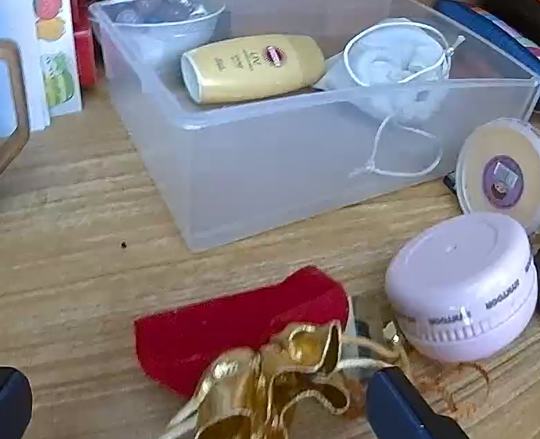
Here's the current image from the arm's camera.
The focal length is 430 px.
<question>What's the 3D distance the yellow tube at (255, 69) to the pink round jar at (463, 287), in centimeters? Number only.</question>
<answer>20.0</answer>
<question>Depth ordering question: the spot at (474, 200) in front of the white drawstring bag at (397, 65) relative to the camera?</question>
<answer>yes</answer>
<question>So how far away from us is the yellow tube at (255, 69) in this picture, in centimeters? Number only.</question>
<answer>27.5</answer>
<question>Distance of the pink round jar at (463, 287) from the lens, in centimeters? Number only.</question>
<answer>13.8</answer>
